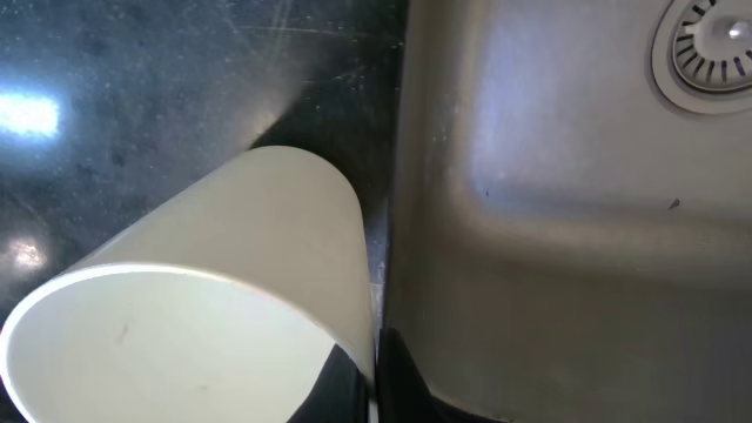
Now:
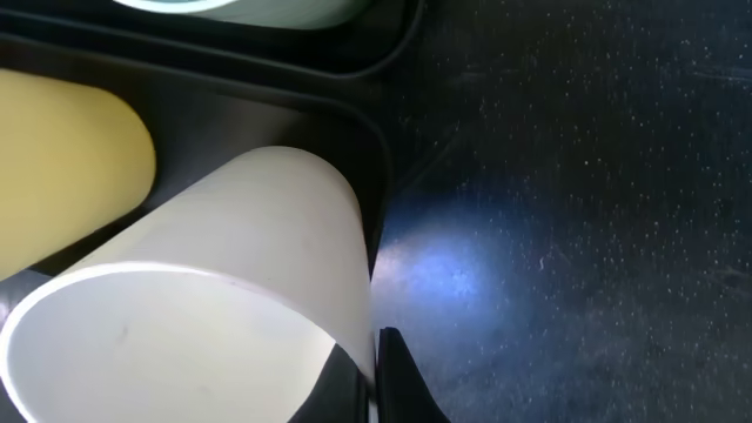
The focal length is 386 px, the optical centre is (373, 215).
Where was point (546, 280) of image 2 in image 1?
out of view
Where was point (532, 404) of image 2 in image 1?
out of view
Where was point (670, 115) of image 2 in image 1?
out of view
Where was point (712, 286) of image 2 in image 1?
out of view
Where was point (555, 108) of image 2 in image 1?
out of view
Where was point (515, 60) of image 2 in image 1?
out of view
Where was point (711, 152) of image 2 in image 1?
out of view
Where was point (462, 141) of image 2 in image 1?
out of view
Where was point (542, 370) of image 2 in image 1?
out of view
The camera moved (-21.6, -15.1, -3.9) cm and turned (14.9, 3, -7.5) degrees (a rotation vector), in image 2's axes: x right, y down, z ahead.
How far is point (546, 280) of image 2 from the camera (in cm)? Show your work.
Match in image 1: out of view, so can't triangulate
Estimated depth ≈ 15.2 cm
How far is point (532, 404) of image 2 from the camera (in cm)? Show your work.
Match in image 1: out of view, so can't triangulate
Estimated depth ≈ 16.9 cm
